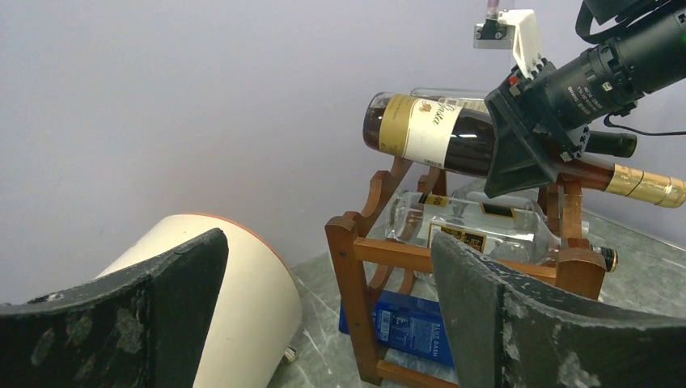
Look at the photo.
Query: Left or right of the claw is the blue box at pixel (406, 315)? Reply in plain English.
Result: In the photo, the blue box is found to the right of the gripper.
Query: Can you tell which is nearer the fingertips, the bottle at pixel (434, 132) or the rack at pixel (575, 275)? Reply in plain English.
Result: Of the rack and the bottle at pixel (434, 132), the fingertips are closer to the rack.
